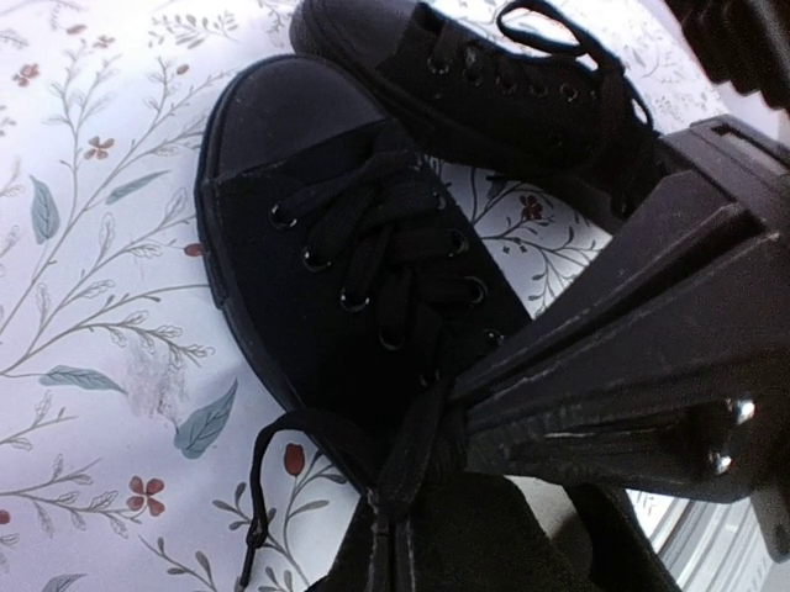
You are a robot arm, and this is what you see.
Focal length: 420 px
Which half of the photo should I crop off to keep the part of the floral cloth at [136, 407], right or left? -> right
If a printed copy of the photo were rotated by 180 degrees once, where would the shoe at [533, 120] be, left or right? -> left
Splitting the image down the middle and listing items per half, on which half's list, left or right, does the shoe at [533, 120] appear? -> right
